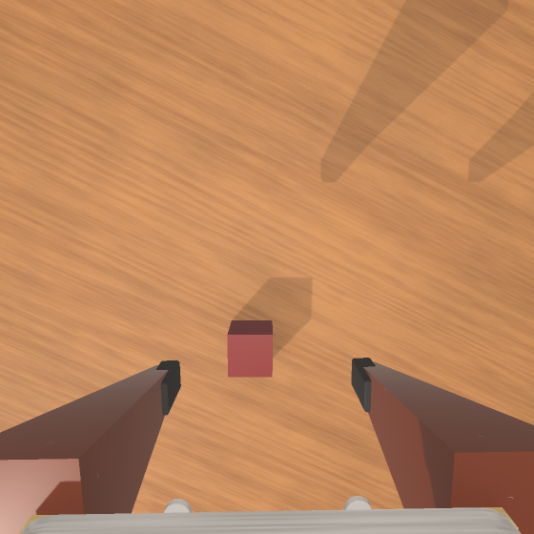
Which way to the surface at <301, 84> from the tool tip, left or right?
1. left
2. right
2.
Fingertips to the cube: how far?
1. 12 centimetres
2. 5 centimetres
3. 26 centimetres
2.
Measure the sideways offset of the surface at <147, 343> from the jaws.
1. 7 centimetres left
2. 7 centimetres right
1.
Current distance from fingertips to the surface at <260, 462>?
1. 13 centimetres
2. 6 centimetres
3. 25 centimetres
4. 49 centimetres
1.
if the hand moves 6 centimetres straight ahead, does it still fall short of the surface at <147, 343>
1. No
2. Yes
2.
